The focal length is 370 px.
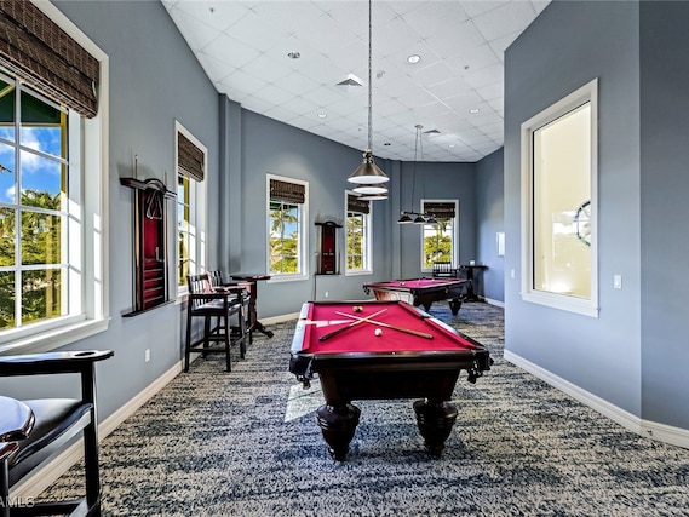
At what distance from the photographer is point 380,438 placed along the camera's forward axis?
2518 mm

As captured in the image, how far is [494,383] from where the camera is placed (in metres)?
3.62

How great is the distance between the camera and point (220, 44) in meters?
4.13

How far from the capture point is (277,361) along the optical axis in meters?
4.30

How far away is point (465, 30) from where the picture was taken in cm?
393

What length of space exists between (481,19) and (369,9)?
1.16 metres

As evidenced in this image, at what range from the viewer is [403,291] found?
5.66m

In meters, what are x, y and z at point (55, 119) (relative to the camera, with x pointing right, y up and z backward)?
(-1.86, 0.90, -2.37)

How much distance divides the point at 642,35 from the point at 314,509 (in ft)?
11.9

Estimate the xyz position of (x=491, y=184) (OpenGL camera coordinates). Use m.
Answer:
(3.44, 1.74, -8.82)

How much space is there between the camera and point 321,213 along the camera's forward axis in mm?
7501

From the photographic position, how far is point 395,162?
30.6 feet

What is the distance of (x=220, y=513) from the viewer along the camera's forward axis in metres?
1.80

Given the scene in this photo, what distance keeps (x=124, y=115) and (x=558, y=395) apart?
4304 millimetres

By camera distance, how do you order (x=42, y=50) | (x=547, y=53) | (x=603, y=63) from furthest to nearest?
(x=547, y=53), (x=603, y=63), (x=42, y=50)

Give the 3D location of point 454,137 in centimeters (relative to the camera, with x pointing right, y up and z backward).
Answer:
(221, 244, -753)

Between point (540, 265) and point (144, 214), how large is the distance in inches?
153

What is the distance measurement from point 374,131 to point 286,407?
18.3 feet

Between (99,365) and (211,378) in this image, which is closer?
(99,365)

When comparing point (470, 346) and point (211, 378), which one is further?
point (211, 378)

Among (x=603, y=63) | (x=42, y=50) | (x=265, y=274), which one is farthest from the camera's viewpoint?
(x=265, y=274)

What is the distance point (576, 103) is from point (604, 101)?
1.14 ft
